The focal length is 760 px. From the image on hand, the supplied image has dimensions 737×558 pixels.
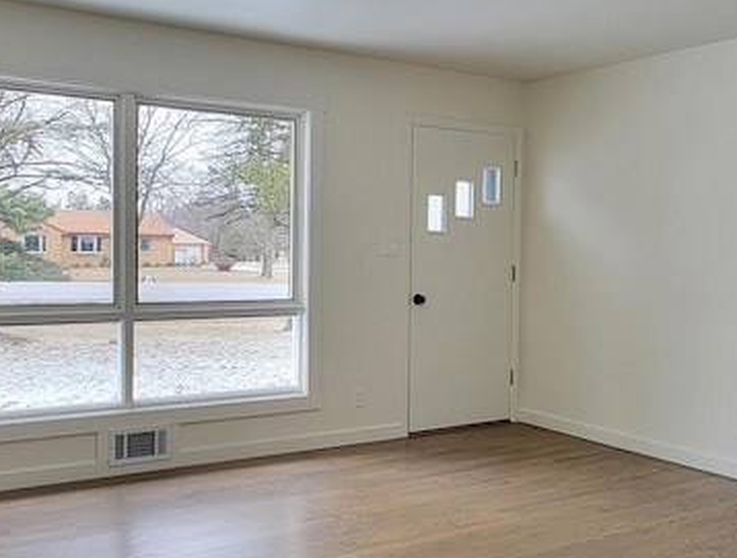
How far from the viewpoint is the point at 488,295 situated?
18.7 ft

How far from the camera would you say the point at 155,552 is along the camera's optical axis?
10.2 ft

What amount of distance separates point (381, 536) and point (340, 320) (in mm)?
1802

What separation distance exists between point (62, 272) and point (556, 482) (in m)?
2.96

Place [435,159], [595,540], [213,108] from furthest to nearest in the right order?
[435,159] → [213,108] → [595,540]

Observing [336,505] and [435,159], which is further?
[435,159]

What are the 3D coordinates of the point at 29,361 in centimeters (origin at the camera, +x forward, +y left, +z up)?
(392, 181, -44)

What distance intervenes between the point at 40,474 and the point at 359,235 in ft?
7.90

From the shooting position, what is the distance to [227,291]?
15.0 ft

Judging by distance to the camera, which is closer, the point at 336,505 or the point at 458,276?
the point at 336,505

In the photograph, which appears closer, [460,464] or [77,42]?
[77,42]

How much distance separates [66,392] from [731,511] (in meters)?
3.50

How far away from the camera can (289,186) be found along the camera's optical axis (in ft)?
15.7

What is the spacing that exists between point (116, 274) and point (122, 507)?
127 centimetres

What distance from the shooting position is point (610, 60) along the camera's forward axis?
199 inches

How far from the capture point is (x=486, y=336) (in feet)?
18.7

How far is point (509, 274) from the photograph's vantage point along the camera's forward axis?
19.0ft

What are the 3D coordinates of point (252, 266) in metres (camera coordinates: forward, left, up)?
(4.67, 0.73, 0.08)

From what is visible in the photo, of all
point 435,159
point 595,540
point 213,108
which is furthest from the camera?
point 435,159

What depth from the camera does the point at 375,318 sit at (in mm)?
5102

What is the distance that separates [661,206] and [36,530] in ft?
13.1

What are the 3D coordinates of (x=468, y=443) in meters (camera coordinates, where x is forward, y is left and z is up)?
(5.15, -0.66, -1.10)

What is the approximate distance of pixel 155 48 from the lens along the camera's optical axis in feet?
13.7
